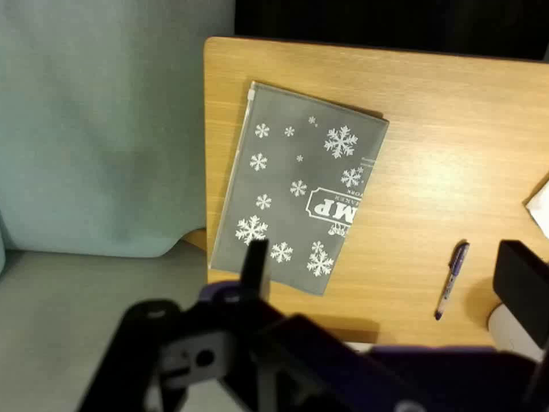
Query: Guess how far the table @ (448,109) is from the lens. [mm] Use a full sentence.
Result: Seen from the camera, the table @ (448,109) lies at a depth of 503 mm.
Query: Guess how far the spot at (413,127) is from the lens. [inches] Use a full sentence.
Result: The depth of the spot at (413,127) is 20.3 in.
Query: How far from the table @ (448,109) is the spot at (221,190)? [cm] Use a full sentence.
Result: The distance of the spot at (221,190) from the table @ (448,109) is about 30.5 cm.
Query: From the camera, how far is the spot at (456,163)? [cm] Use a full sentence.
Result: The distance between the lens and the spot at (456,163) is 53.8 cm.
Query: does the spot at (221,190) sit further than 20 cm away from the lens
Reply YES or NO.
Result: YES
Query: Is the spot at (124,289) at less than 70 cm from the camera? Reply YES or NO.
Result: NO
